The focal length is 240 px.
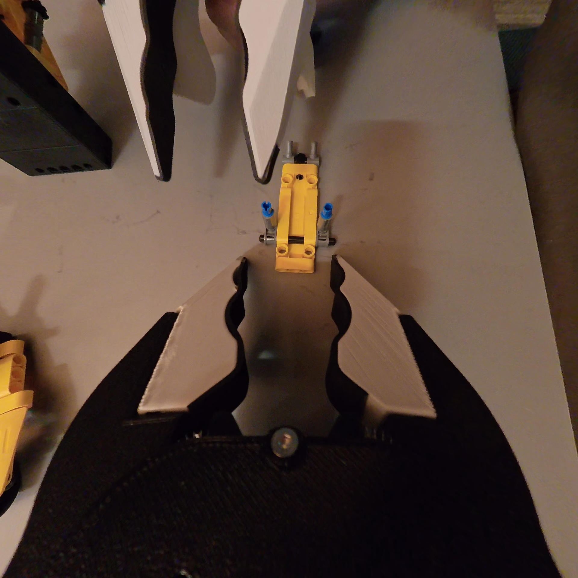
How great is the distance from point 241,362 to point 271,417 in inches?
3.01

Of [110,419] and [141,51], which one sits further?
[141,51]

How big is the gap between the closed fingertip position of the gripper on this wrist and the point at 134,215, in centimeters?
10.9

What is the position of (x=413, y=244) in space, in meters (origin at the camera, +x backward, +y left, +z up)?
(-0.154, -0.079, 0.028)

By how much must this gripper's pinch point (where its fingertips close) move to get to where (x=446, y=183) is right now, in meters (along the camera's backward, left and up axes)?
(-0.010, -0.105, 0.056)

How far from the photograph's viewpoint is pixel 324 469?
0.05 m

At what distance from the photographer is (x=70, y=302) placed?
0.491 feet

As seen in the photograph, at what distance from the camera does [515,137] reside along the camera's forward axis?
0.17 meters

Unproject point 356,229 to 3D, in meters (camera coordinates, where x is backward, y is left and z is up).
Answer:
(-0.157, -0.044, 0.038)

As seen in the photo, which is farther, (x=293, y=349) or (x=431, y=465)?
(x=293, y=349)

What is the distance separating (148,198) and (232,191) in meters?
0.06

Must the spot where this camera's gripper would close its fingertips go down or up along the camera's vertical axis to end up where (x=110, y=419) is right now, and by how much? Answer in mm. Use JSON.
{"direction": "down", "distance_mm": 47}

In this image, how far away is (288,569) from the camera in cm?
3.7

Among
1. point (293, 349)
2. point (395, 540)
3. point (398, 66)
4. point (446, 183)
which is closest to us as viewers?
point (395, 540)

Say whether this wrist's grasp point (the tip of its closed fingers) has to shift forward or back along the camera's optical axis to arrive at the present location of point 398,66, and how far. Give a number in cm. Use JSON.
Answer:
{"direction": "forward", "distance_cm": 3.1}

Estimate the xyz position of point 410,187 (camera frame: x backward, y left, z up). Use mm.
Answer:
(-162, -81, 68)

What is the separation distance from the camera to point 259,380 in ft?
0.45

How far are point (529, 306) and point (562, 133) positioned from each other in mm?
105

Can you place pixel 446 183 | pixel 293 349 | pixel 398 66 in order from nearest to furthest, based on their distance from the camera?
pixel 293 349, pixel 446 183, pixel 398 66

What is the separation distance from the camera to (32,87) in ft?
0.39

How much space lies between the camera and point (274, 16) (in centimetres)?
8.0

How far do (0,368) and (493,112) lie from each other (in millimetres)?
346

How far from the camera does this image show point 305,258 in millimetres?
148

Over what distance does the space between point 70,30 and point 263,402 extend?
32.4 centimetres

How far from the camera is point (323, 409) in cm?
13.4

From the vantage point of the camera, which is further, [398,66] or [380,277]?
[398,66]

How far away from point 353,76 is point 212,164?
0.13 m
